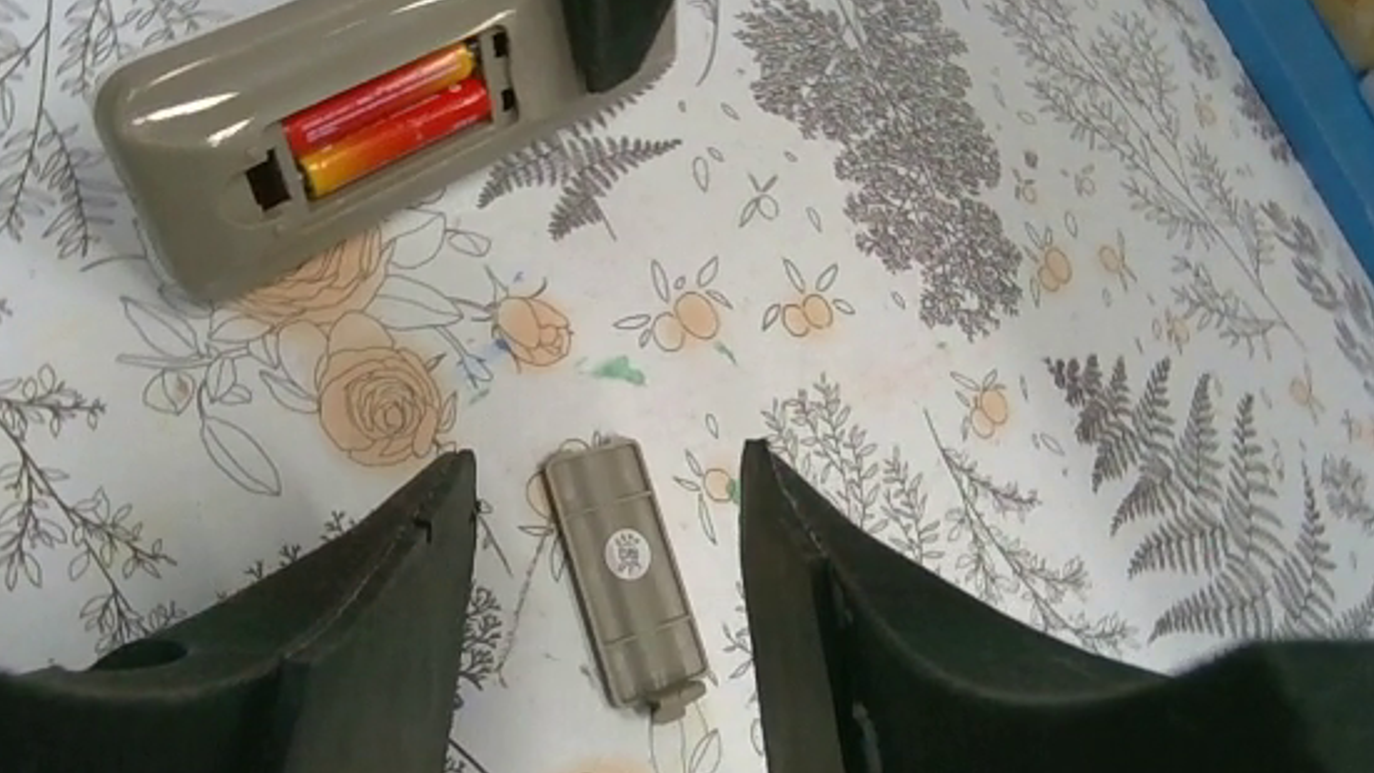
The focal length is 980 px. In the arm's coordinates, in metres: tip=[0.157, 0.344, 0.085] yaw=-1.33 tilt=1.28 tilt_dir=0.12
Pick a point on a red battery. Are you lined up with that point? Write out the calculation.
Red battery: at (402, 88)
Where the gripper would land if it went straight down: (492, 551)
Error right in the picture ≈ -0.033 m
Error up in the picture ≈ 0.079 m
Picture right, in the arm's axes = (cos(yaw), sin(yaw)) = (cos(-1.33), sin(-1.33)) = (0.238, -0.971)
Picture up, in the arm's axes = (-sin(yaw), cos(yaw)) = (0.971, 0.238)
Move = error right × picture right + error up × picture up = -0.033 × (0.238, -0.971) + 0.079 × (0.971, 0.238) = (0.069, 0.051) m
New position = tip + move = (0.157, 0.344) + (0.069, 0.051) = (0.226, 0.395) m
Length of the move = √(0.069² + 0.051²) = 0.086 m
Lined up (within 0.02 m)? 0.086 ≥ 0.02, so no
